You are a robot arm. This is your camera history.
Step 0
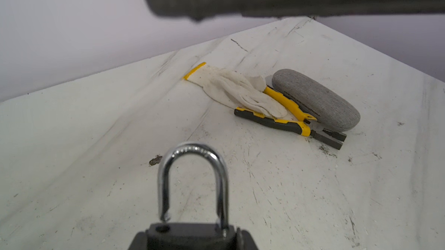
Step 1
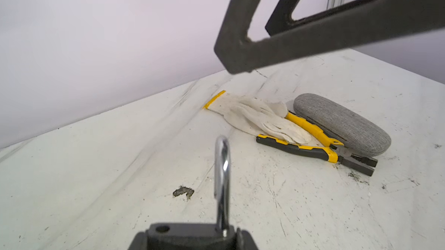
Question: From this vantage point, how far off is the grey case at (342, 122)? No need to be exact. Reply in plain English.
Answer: It's 41cm away.

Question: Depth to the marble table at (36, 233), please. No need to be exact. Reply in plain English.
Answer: About 35cm.

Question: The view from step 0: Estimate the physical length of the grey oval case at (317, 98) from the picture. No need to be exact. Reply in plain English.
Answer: 16cm end to end.

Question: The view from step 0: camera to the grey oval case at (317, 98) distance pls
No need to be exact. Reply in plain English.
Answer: 42cm, roughly.

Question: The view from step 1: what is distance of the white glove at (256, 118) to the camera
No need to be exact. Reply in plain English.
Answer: Roughly 47cm from the viewpoint.

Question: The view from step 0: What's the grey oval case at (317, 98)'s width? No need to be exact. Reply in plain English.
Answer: Somewhere near 5cm.

